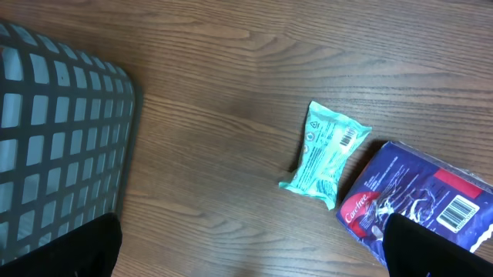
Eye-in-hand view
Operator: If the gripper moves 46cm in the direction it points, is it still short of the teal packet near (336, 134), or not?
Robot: No
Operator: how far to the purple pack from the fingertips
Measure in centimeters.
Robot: 24.8cm
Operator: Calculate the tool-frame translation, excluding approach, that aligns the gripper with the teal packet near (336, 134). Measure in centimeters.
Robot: Right 11.6cm / down 6.5cm
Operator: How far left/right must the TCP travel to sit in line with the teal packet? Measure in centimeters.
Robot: Right 11.6cm
